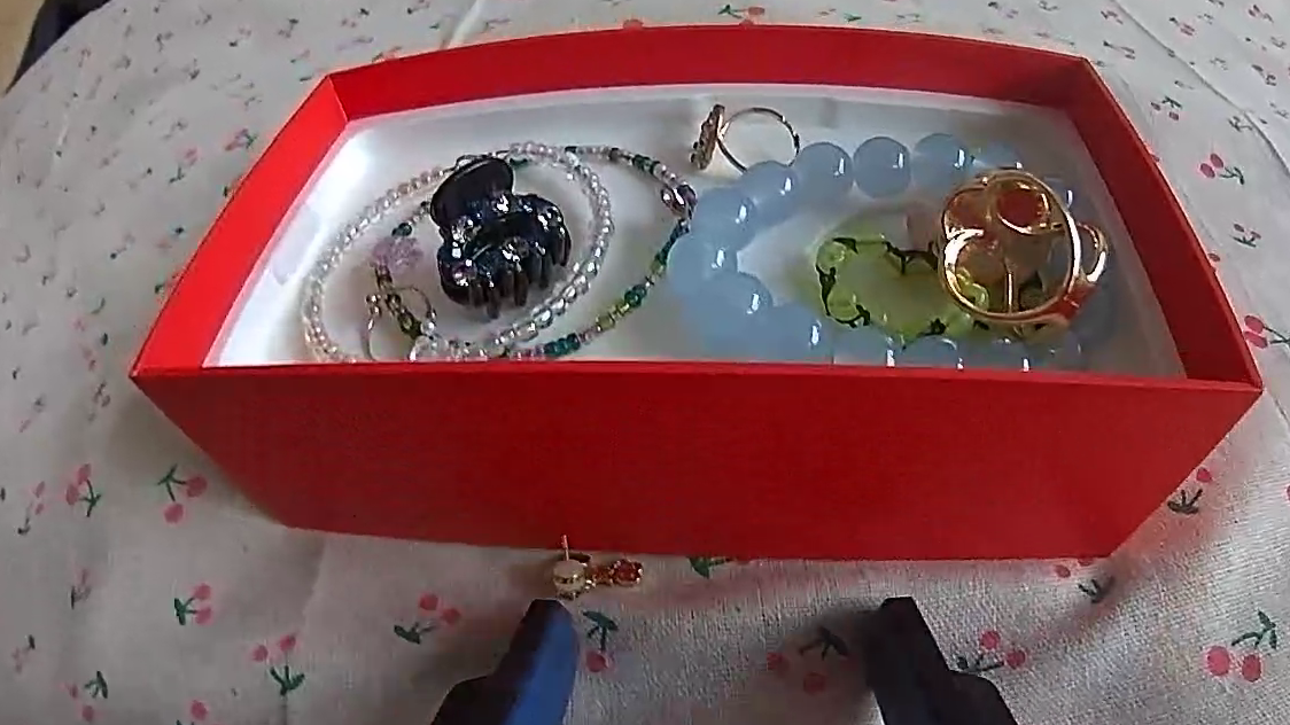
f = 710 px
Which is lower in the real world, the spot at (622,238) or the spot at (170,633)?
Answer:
The spot at (170,633).
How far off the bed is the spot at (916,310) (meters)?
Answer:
0.032 m.
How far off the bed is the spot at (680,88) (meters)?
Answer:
0.035 m.
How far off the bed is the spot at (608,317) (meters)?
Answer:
0.031 m.
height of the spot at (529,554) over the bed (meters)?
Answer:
0.000 m.
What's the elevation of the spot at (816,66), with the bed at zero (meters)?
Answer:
0.040 m.
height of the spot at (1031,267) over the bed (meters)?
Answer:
0.041 m.
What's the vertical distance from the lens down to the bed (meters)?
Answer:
0.121 m.
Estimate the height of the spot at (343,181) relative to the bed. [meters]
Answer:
0.032 m.
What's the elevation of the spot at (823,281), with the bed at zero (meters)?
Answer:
0.031 m.
